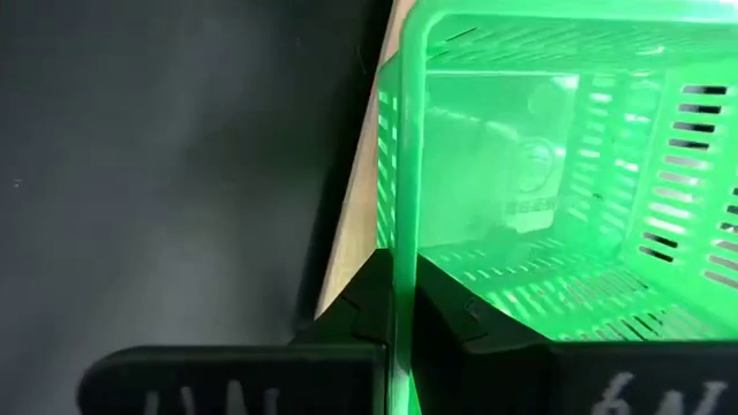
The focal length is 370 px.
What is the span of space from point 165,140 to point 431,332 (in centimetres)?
26.7

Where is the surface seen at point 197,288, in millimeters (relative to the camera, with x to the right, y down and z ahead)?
(-134, 64, 298)

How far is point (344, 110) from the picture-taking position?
1.034 feet

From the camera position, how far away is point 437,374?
0.238ft

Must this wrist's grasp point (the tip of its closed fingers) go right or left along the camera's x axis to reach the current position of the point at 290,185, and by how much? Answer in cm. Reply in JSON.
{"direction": "left", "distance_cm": 7.3}

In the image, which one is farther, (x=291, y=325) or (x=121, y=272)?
(x=291, y=325)

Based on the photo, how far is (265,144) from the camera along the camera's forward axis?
0.298 metres

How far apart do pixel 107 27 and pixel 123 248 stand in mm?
154

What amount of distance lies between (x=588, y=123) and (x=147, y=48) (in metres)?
0.296

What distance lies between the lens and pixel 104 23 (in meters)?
0.252

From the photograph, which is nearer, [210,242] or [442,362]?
[442,362]

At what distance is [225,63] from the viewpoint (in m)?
0.281

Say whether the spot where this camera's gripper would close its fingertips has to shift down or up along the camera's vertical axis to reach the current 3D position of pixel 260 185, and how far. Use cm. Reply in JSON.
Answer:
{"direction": "up", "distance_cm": 3.7}

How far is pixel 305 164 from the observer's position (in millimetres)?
311

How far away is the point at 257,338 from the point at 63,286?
0.145m

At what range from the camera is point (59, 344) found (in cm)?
27.2

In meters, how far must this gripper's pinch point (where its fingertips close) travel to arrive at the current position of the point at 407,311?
0.024

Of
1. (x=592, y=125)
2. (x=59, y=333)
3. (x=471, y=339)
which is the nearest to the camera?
(x=471, y=339)

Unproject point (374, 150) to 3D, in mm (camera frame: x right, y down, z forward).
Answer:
(6, -44, 285)

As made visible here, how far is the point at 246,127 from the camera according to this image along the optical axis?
292 millimetres

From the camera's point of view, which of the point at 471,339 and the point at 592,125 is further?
the point at 592,125

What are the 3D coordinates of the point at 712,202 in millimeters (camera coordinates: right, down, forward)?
(172, -3, 186)

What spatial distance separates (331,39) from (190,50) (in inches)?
4.18

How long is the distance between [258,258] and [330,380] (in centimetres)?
28.9

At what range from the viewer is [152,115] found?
27.0 cm

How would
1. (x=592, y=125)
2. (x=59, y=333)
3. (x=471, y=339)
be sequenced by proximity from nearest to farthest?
1. (x=471, y=339)
2. (x=592, y=125)
3. (x=59, y=333)

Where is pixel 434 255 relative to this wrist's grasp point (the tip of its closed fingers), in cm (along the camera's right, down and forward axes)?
(2.9, 0.9, 11.1)
